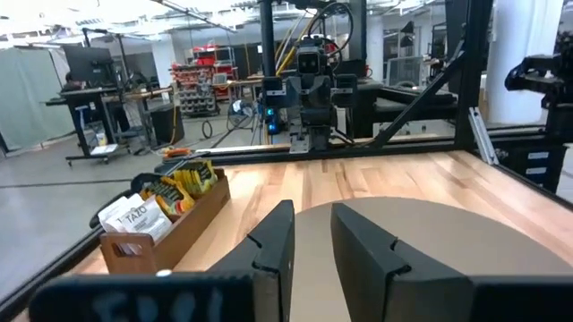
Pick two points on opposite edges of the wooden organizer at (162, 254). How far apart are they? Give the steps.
True span ~ 24.5 cm
Edge pixels: (108, 268), (230, 198)
Span in the image = sqrt((230 - 108)**2 + (268 - 198)**2) = 141 px
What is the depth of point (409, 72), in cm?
398.9
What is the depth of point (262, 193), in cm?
60.0
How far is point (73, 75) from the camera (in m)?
3.387
